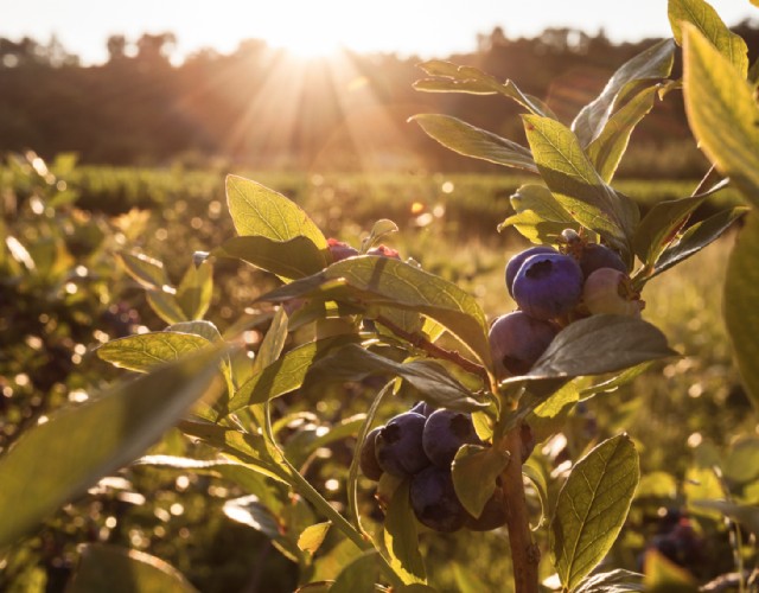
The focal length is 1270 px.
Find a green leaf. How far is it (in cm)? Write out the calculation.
Pixel: (396, 293)
Endpoints: (259, 298), (486, 319)
Size in pixels = √((486 − 259)² + (319 − 298)²) = 228 px
Real size ≈ 4.7 cm
Distance from the camera = focal length × real size / size in pixels = 1270 × 4.7 / 228 = 26.2 cm
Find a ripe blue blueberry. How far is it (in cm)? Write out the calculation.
Pixel: (548, 285)
Endpoints: (517, 301), (580, 269)
Size in pixels = √((580 − 517)² + (301 − 269)²) = 71 px
Real size ≈ 1.6 cm
Distance from the camera = focal length × real size / size in pixels = 1270 × 1.6 / 71 = 28.6 cm
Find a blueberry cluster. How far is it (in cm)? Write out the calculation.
Pixel: (556, 298)
Endpoints: (491, 348), (616, 252)
Size in pixels = √((616 − 491)² + (348 − 252)²) = 158 px
Real size ≈ 3.6 cm
Distance from the camera = focal length × real size / size in pixels = 1270 × 3.6 / 158 = 28.9 cm
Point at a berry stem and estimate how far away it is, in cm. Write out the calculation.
Pixel: (435, 349)
Endpoints: (376, 319), (489, 377)
Size in pixels = √((489 − 376)² + (377 − 319)²) = 127 px
Real size ≈ 3.0 cm
Distance from the camera = focal length × real size / size in pixels = 1270 × 3.0 / 127 = 30.0 cm
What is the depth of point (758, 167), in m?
0.209
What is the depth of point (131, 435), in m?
0.183
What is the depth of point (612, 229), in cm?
30.0
